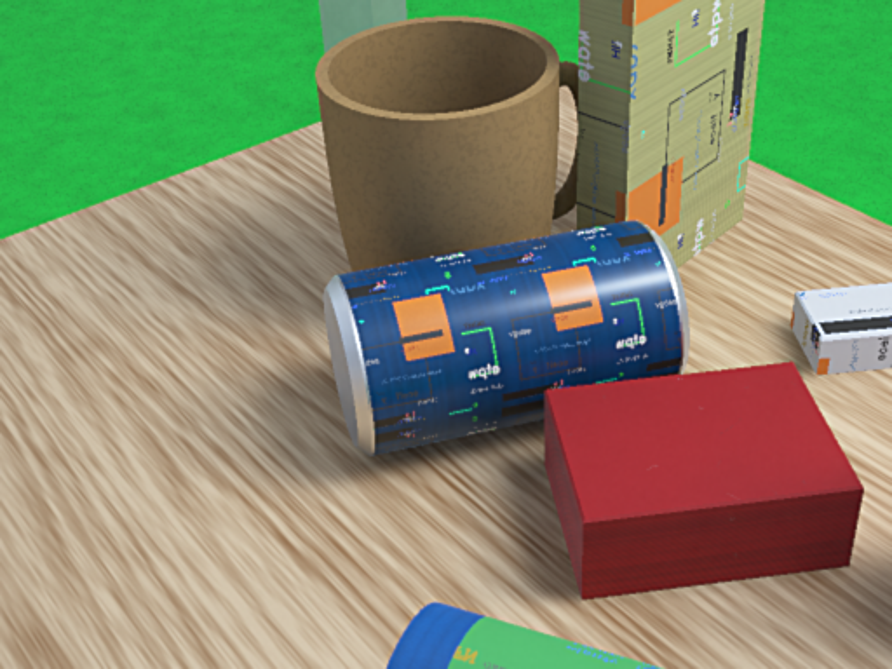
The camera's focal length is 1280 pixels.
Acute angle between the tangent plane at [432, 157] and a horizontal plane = 89°
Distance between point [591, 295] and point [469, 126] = 7.6 cm
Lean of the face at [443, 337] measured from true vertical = 43°
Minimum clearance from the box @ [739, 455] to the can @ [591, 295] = 0.5 cm
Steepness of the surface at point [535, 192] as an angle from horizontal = 87°
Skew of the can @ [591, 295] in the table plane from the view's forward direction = 77°
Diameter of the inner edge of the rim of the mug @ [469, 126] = 8.5 cm
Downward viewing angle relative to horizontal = 36°
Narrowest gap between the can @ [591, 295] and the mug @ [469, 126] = 0.6 cm
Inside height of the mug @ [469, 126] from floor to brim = 10.3 cm
